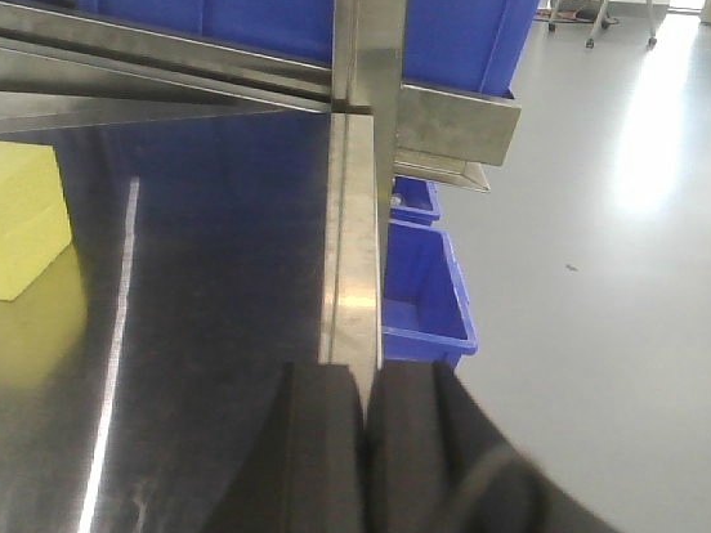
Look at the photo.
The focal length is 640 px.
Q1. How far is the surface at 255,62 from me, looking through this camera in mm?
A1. 593 mm

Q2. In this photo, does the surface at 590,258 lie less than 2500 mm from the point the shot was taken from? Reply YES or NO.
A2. YES

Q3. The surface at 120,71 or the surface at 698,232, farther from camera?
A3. The surface at 698,232

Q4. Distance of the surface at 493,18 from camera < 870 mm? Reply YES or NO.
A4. YES

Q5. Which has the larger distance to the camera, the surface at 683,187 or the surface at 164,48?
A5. The surface at 683,187

